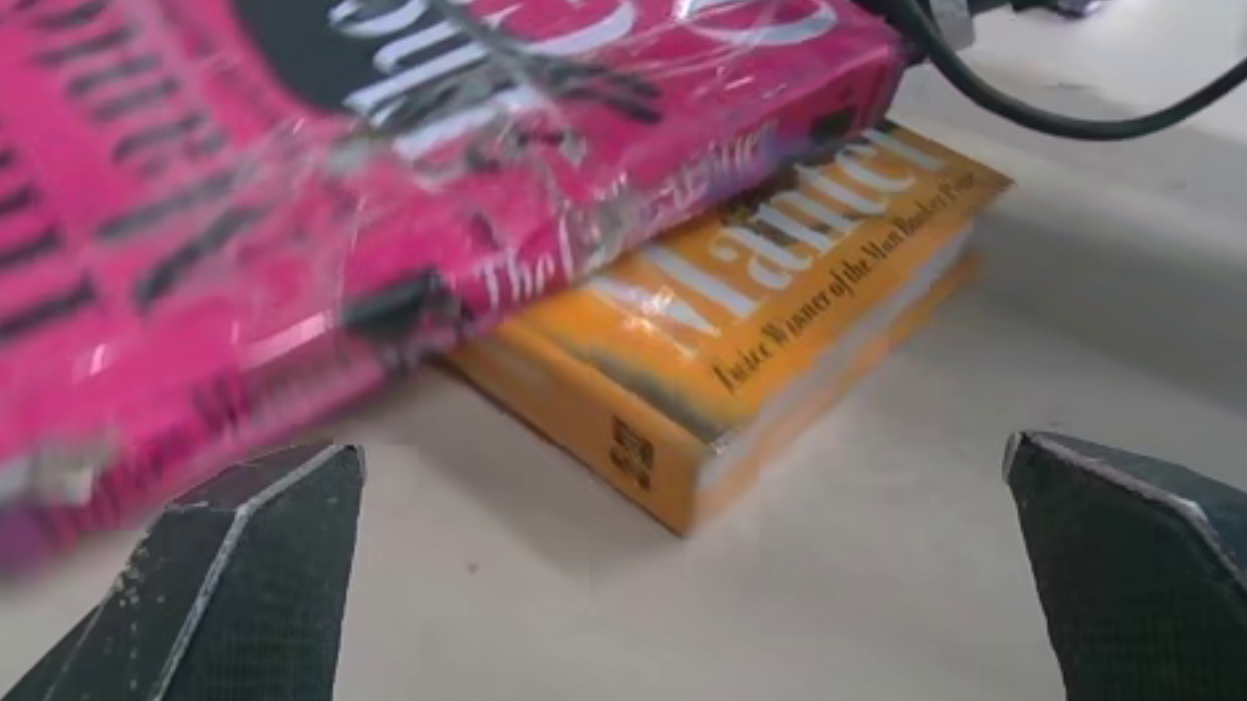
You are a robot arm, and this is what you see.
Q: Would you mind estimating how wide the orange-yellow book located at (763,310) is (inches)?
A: 2 inches
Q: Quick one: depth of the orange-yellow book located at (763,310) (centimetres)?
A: 23 centimetres
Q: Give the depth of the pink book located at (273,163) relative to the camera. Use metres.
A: 0.22 metres
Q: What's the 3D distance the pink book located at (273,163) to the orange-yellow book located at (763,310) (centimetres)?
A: 11 centimetres
